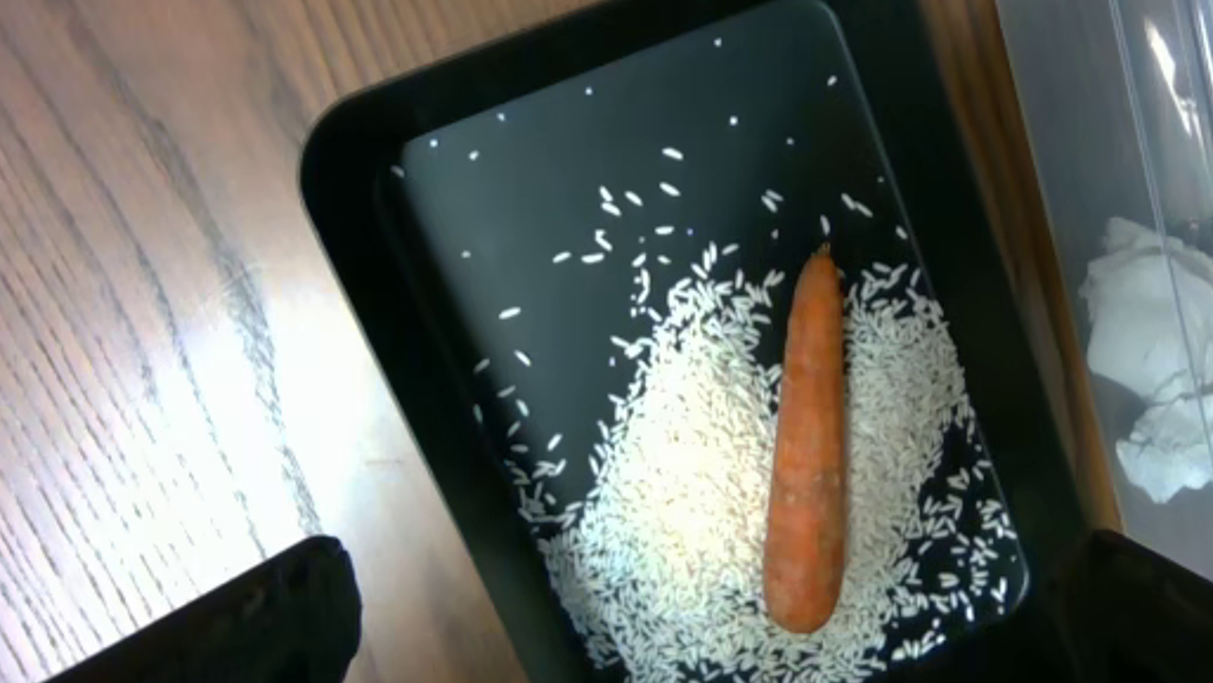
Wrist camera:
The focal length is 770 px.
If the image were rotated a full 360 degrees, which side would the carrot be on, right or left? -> right
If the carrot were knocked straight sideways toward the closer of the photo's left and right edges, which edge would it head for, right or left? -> right
